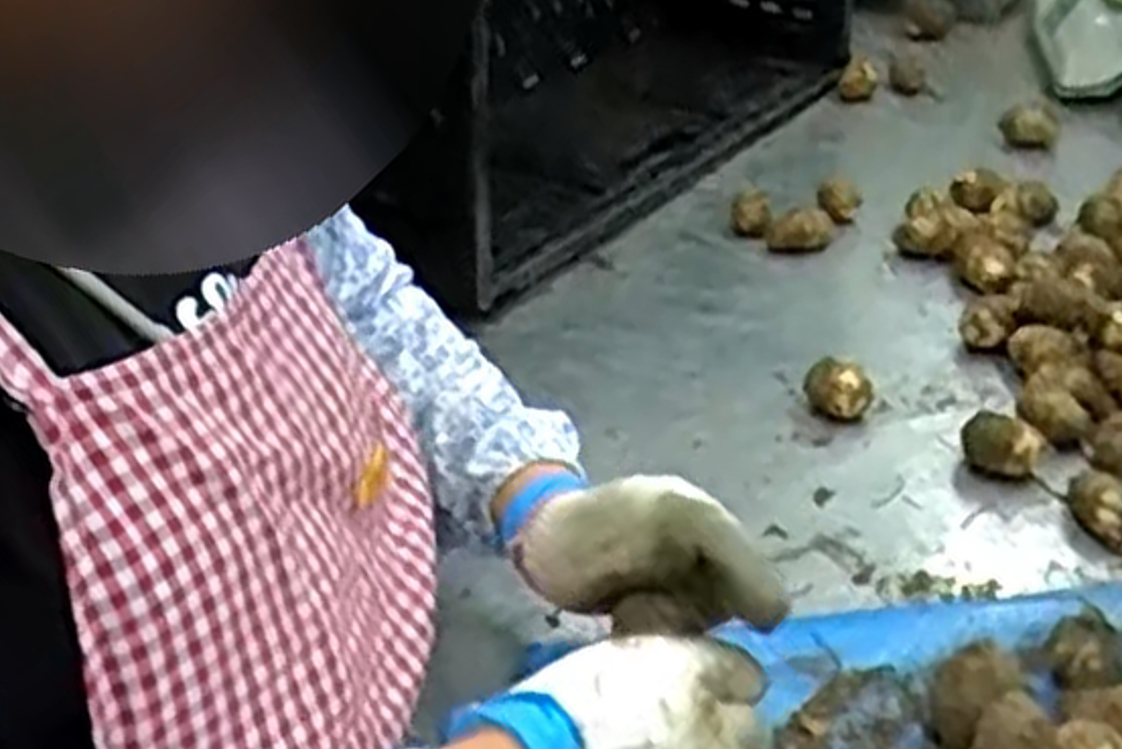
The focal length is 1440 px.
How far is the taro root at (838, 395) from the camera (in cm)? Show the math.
Edges: (802, 390), (875, 390)
True size ≈ 4.8 cm
Size in pixels = 875 − 802 = 73 px
Depth = focal length × true size / size in pixels = 1440 × 4.8 / 73 = 94.7 cm
